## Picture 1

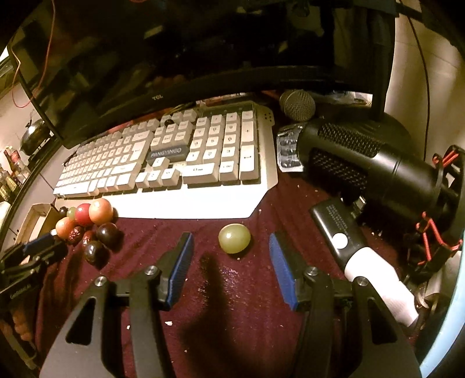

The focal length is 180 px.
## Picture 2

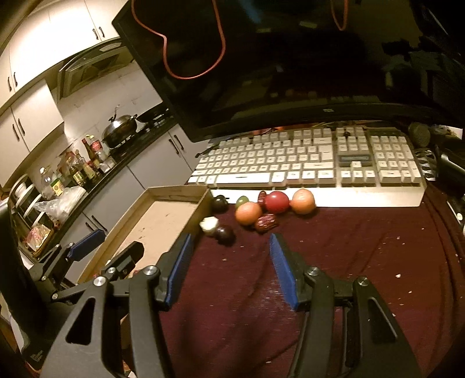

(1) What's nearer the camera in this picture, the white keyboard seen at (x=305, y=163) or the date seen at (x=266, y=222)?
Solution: the date
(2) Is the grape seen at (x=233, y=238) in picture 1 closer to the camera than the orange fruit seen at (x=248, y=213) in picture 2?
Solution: yes
